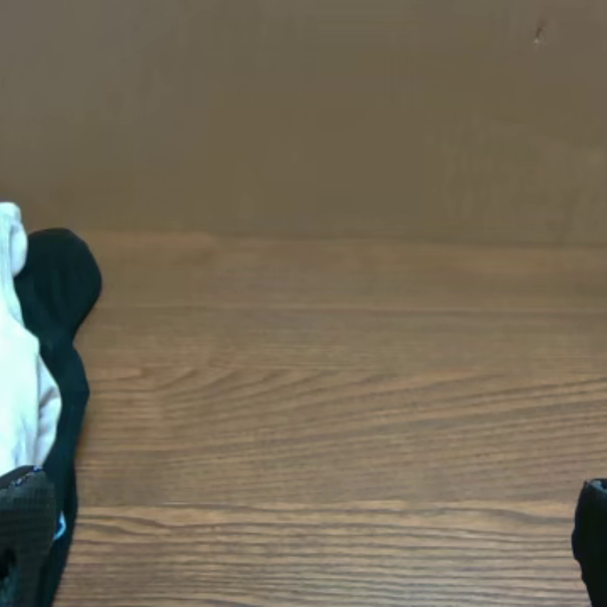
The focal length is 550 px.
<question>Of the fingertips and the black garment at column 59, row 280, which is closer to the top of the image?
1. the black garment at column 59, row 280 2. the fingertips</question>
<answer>1</answer>
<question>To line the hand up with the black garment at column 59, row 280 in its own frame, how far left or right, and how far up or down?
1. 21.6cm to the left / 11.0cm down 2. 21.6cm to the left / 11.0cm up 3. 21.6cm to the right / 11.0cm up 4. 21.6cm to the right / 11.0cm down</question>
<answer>1</answer>
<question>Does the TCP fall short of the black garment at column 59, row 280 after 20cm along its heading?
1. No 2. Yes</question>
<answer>2</answer>
